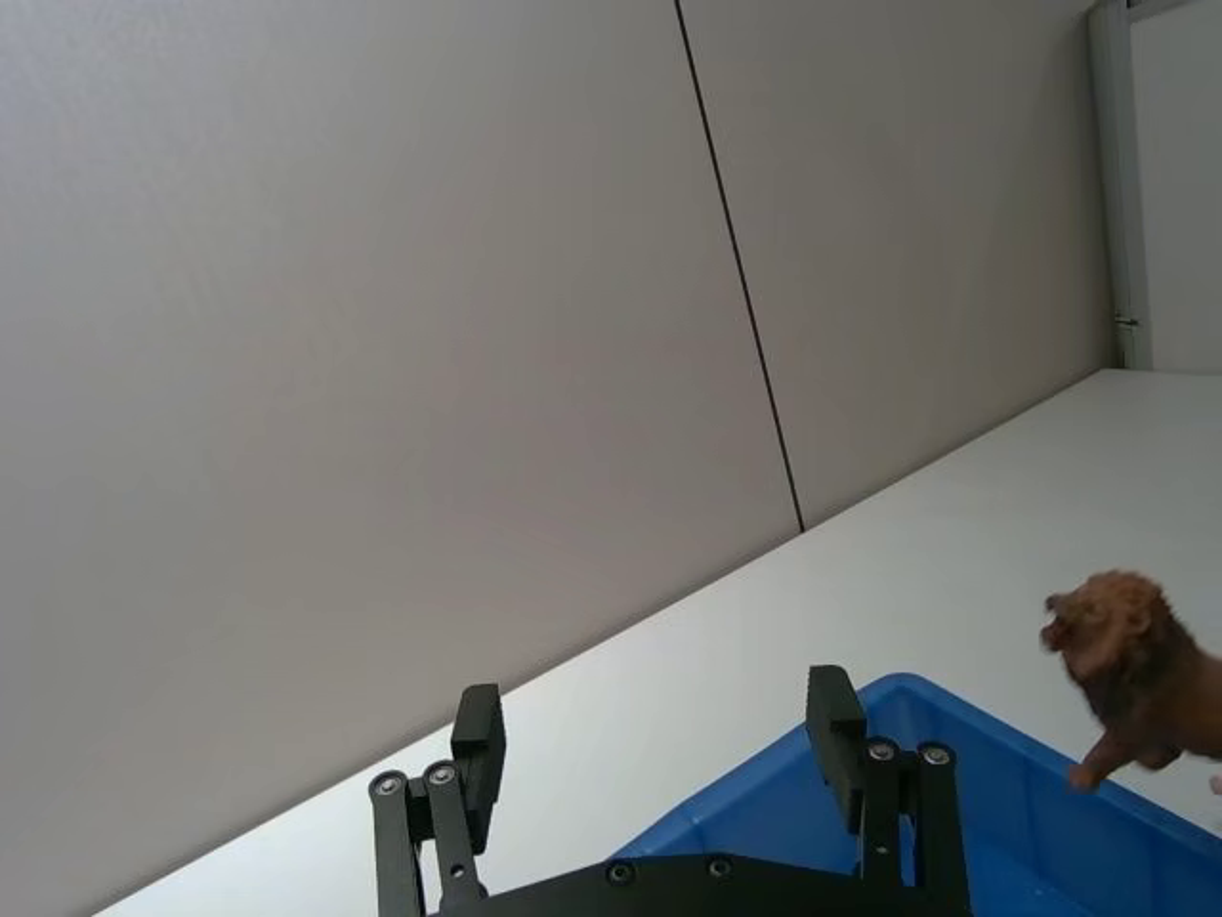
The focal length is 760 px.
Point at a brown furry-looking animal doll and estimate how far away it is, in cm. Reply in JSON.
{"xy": [1152, 686], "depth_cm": 20.8}
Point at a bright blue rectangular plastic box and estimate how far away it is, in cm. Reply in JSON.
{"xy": [1054, 851], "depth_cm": 28.7}
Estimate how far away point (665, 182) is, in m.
0.547
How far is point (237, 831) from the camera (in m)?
0.468
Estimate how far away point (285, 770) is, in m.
0.479
